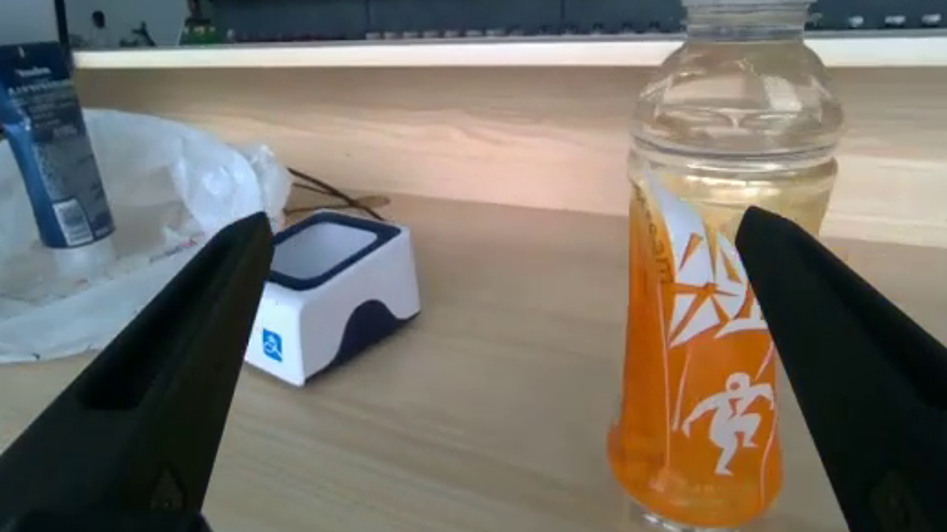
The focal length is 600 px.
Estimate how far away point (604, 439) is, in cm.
30.9
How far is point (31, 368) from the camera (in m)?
0.40
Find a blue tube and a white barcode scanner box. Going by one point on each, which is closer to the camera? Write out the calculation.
Blue tube: pixel (44, 145), depth ≈ 50.0 cm
White barcode scanner box: pixel (331, 291), depth ≈ 35.8 cm
Compare the depths: 35.8 < 50.0
Closer: white barcode scanner box
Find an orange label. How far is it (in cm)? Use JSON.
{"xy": [728, 275], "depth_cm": 19.5}
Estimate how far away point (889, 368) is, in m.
0.08
